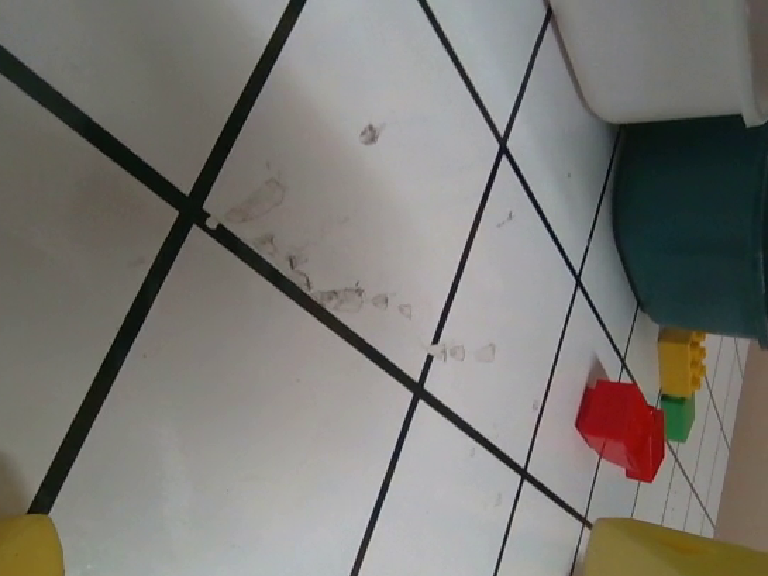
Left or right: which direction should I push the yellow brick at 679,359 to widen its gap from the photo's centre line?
right
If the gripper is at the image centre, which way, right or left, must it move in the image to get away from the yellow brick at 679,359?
left
